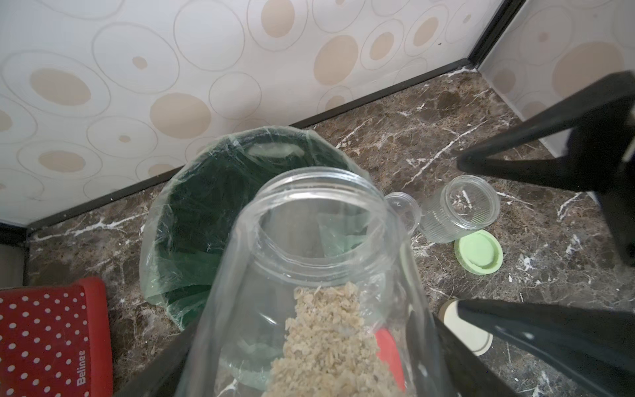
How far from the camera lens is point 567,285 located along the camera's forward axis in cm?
40.6

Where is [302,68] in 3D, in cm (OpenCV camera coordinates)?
(-2.5, -25.2, 46.1)

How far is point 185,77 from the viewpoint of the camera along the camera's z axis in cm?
38.1

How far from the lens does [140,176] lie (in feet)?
1.677

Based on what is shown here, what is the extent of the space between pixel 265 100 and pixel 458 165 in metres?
0.428

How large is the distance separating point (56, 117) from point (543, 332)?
0.584m

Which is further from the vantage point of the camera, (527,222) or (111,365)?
(527,222)

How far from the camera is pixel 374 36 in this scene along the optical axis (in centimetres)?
46.8

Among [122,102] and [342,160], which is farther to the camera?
[122,102]

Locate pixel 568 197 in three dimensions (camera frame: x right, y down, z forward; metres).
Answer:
(0.531, -0.003, 0.464)

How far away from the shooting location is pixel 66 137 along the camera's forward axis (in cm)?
37.9

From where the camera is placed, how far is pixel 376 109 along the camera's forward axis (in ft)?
1.817

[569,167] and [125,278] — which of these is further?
[125,278]

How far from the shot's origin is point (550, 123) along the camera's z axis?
0.124 meters

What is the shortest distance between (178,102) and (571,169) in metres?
0.519

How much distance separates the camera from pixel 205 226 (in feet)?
0.873

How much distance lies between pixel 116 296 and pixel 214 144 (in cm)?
40.0
